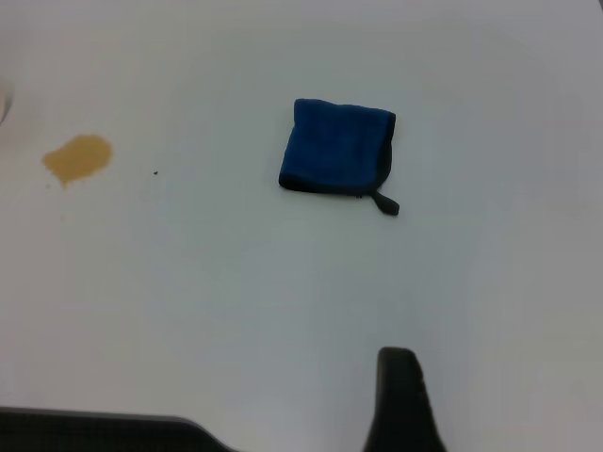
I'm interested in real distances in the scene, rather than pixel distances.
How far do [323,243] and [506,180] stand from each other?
19.9 cm

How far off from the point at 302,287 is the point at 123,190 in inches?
8.32

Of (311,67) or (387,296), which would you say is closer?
(387,296)

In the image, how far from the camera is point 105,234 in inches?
21.77

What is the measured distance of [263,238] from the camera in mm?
548

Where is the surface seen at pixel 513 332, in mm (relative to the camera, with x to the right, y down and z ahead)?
(185, 87, 494)

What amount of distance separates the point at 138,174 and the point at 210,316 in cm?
18.0

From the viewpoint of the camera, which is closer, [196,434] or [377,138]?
[196,434]

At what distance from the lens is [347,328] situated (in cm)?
49.8

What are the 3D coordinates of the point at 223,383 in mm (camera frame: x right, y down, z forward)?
(-60, 126, 474)

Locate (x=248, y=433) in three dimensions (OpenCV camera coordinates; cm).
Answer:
(-3.8, 16.0, 45.3)

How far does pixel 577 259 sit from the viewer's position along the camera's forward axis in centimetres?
53.1

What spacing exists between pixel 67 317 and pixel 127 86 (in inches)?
11.19

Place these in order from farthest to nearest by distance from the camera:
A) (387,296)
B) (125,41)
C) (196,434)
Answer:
(125,41)
(387,296)
(196,434)

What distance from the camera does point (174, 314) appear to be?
0.508 m

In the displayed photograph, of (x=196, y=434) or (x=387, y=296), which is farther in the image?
(x=387, y=296)

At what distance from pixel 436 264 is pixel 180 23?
43.6 centimetres

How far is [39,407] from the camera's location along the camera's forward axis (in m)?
0.467

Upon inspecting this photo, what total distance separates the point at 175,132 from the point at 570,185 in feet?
1.344

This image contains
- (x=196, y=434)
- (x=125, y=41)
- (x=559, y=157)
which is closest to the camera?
(x=196, y=434)

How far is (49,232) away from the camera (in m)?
0.556

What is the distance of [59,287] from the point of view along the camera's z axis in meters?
0.523

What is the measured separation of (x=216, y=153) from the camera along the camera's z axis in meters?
0.604
